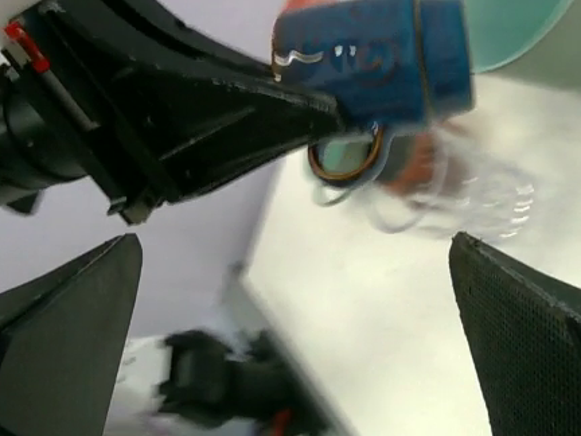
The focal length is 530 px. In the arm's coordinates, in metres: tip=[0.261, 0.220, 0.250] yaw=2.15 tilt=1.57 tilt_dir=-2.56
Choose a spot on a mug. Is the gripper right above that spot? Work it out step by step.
Mug: at (562, 14)
Where the gripper would land: right of the picture
Gap right in the picture ~ 0.041 m, after correcting for the viewing angle (in raw pixels, the point is left of the landing spot)
Gap up in the picture ~ 0.138 m
Picture right, in the arm's axes = (cos(yaw), sin(yaw)) = (cos(2.15), sin(2.15)) = (-0.547, 0.837)
Picture up, in the arm's axes = (-sin(yaw), cos(yaw)) = (-0.837, -0.547)
Move = gap right * picture right + gap up * picture up = 0.041 * (-0.547, 0.837) + 0.138 * (-0.837, -0.547) = (-0.138, -0.041) m
New position = tip + move = (0.261, 0.220) + (-0.138, -0.041) = (0.123, 0.179) m
Distance to move = sqrt((-0.138)**2 + (-0.041)**2) = 0.144 m
Lined up (within 0.02 m)? 0.144 >= 0.02, so no
